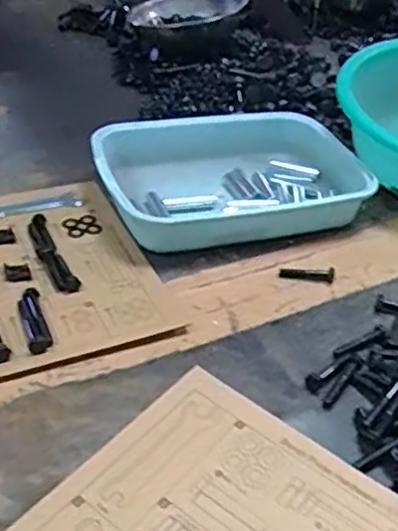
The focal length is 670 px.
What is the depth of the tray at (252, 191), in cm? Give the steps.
Edges: (105, 191), (366, 168)
Physical size ≈ 32.3 cm
Apparent size = √((366 − 105)² + (191 − 168)²) = 262 px
Depth = focal length × physical size ÷ apparent size = 670 × 32.3 ÷ 262 = 82.6 cm
